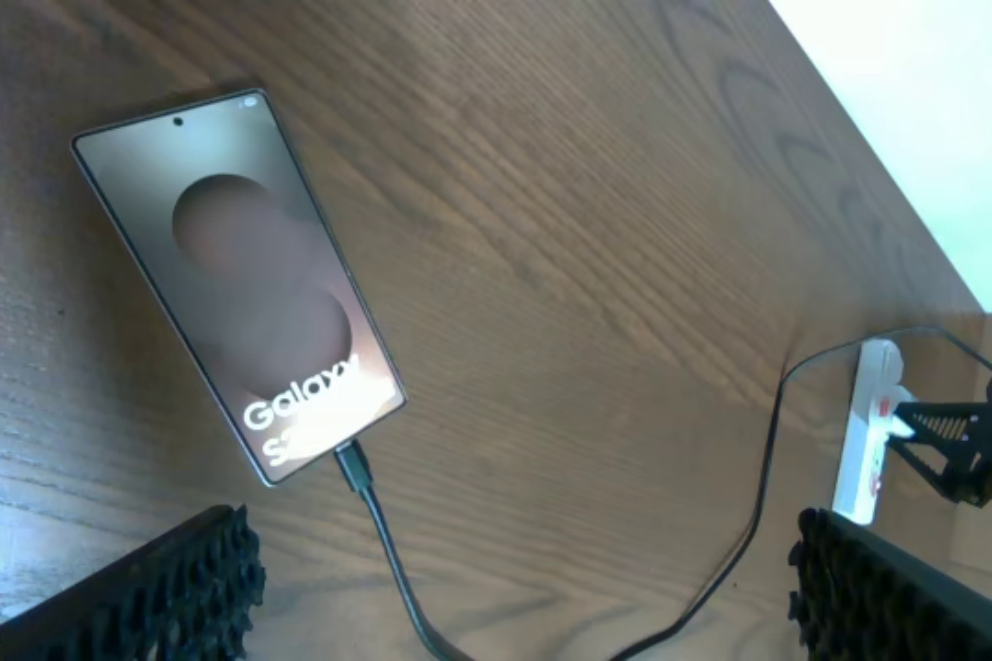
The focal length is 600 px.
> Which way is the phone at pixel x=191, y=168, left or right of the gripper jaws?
left
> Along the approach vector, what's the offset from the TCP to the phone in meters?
0.176 m
